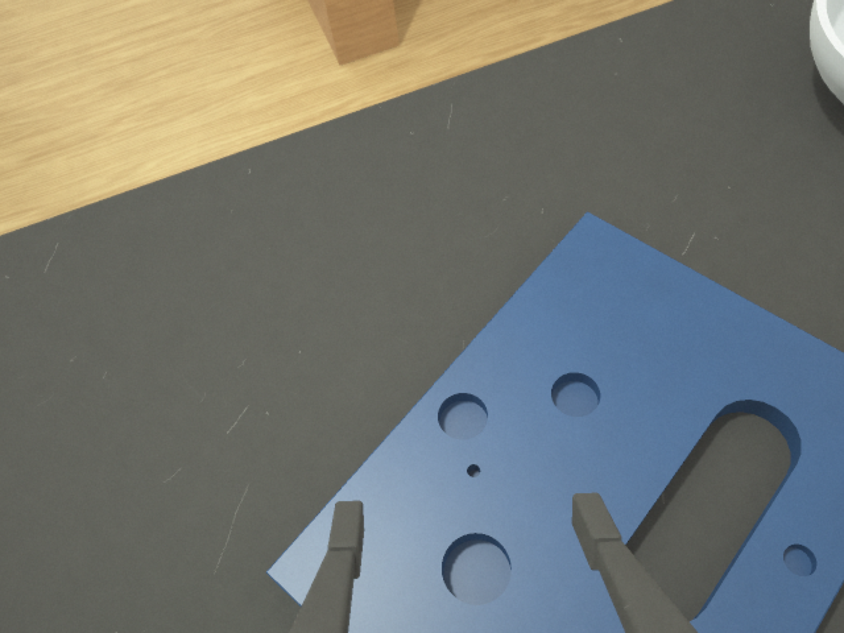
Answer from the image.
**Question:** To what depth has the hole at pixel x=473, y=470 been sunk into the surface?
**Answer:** 0.6 centimeters

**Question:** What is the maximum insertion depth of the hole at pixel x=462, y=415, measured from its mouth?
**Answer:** 0.7 centimeters

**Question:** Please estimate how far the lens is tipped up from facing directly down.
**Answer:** 31°

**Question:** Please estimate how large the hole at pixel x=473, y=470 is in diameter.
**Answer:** 0.5 centimeters

